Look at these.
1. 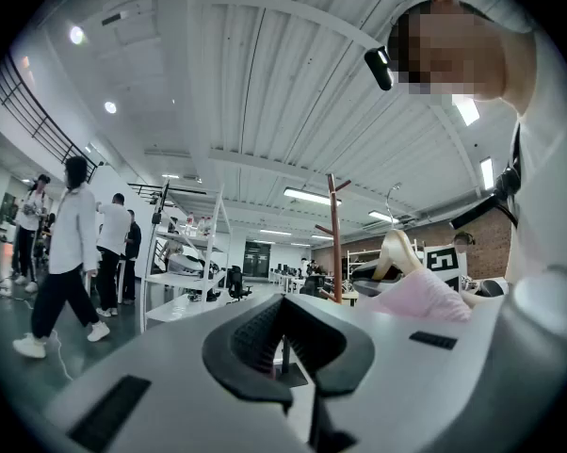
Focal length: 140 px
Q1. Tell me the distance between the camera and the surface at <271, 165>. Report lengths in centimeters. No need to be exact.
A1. 221 centimeters

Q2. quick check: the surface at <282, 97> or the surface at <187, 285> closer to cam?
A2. the surface at <187, 285>

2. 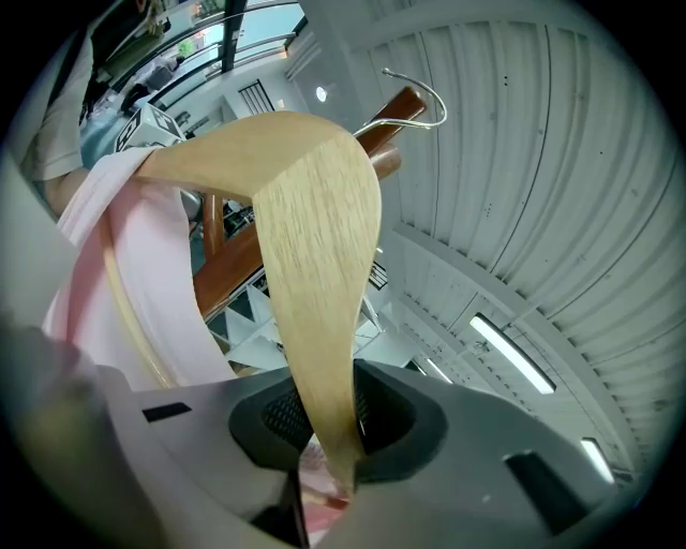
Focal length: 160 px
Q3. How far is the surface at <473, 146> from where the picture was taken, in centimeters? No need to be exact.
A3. 74 centimeters

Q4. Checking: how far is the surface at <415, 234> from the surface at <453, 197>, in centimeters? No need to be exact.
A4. 70 centimeters

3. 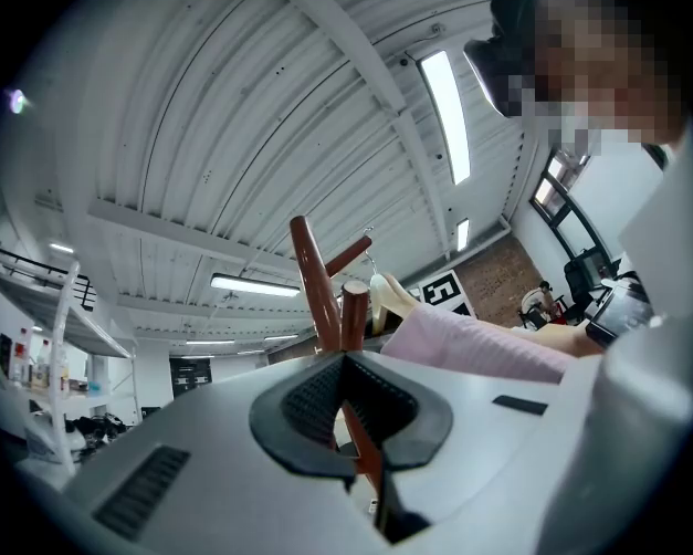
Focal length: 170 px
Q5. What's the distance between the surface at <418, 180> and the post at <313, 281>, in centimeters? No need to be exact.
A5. 205 centimeters

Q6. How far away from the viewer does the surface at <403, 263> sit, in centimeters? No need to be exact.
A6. 369 centimeters

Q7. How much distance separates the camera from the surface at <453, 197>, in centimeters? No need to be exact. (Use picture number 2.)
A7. 117 centimeters

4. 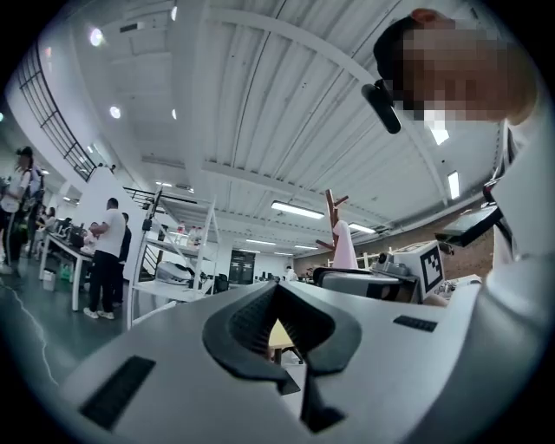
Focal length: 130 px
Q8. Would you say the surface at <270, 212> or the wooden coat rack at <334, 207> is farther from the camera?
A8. the surface at <270, 212>

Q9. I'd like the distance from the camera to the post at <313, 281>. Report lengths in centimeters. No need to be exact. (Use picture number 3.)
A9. 18 centimeters

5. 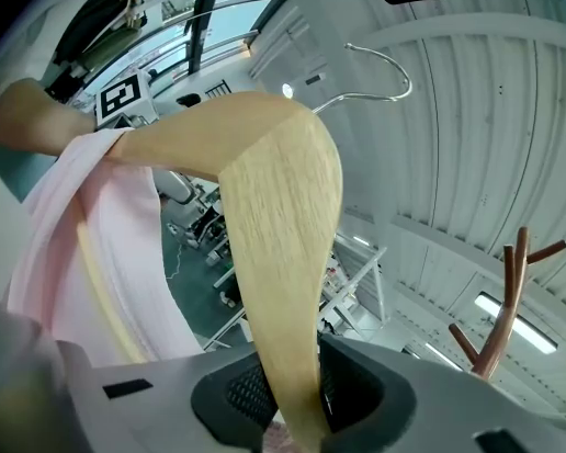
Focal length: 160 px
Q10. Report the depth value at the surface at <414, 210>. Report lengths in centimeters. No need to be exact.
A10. 165 centimeters

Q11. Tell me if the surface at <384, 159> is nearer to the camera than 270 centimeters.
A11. yes

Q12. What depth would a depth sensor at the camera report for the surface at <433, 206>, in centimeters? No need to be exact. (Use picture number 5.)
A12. 137 centimeters

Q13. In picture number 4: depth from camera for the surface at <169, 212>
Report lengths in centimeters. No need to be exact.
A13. 133 centimeters

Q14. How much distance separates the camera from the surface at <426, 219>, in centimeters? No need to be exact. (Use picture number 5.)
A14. 156 centimeters

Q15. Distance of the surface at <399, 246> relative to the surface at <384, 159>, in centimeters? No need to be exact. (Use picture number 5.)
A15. 149 centimeters

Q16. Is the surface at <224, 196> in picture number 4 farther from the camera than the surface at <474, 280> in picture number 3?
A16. no

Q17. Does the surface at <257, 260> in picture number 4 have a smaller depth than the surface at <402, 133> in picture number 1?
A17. no

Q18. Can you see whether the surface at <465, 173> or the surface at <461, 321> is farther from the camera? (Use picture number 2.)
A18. the surface at <461, 321>

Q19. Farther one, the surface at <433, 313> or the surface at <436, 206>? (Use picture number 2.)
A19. the surface at <433, 313>

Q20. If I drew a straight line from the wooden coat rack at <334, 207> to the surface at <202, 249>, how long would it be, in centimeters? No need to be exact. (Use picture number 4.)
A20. 105 centimeters

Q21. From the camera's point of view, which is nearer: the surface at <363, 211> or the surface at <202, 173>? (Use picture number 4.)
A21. the surface at <202, 173>

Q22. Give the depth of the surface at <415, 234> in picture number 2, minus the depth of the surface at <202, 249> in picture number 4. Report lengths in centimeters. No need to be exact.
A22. 82 centimeters

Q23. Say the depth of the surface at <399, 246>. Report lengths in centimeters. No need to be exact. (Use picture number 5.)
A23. 222 centimeters

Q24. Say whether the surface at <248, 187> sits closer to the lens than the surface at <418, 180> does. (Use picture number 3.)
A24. yes

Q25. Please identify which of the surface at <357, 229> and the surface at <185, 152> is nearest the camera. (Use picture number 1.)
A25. the surface at <185, 152>

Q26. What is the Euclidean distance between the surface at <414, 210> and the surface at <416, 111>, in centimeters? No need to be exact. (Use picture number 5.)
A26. 114 centimeters

